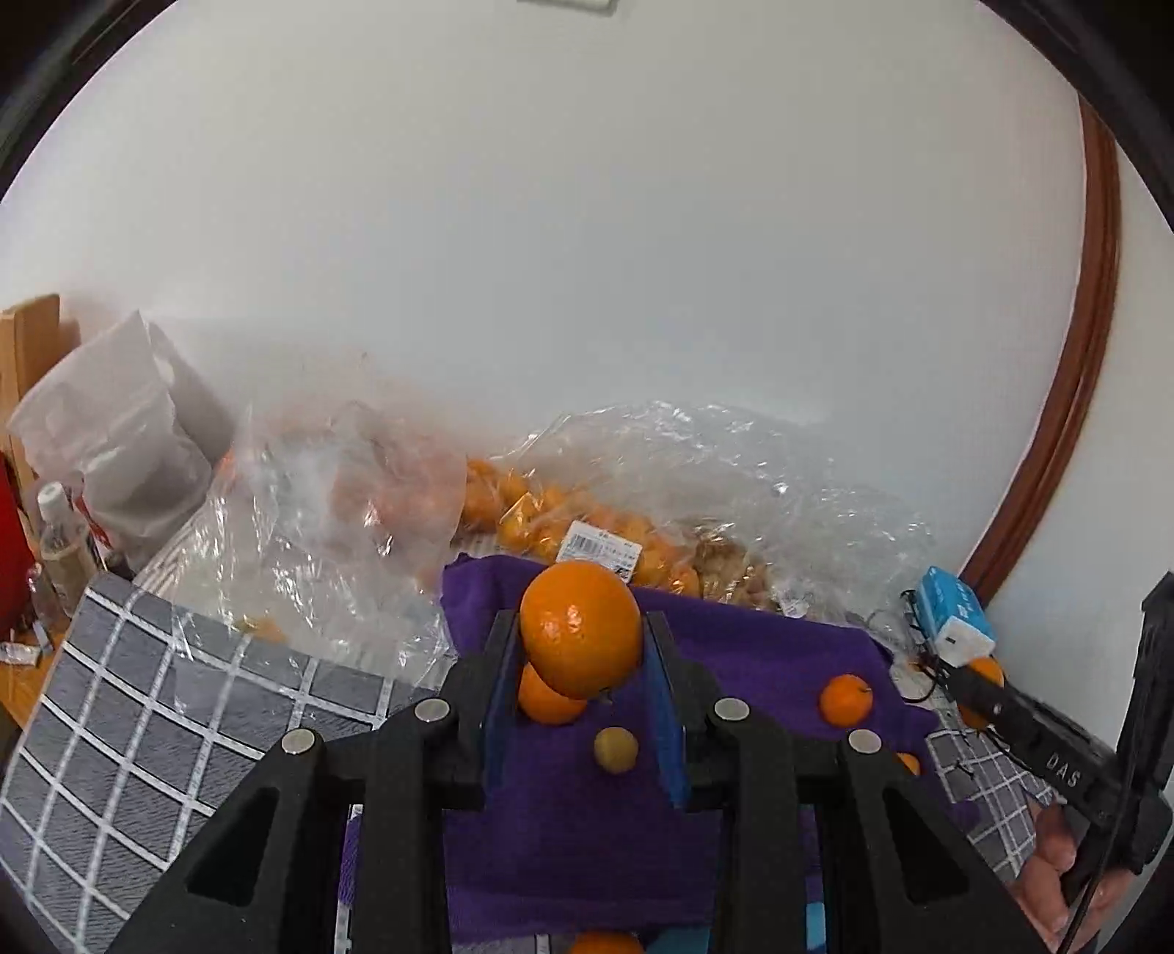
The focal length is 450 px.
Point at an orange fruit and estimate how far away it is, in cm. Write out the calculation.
Location: (577, 614)
Edges: (527, 653), (635, 601)
Apparent size = sqrt((635 - 527)^2 + (653 - 601)^2) = 120 px
Actual size: about 3.0 cm
Depth = focal length * actual size / apparent size = 450 * 3.0 / 120 = 11.2 cm
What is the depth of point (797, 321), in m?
0.366
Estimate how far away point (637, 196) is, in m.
0.312
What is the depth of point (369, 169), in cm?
28.1
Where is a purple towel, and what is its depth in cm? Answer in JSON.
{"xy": [569, 849], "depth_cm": 16.6}
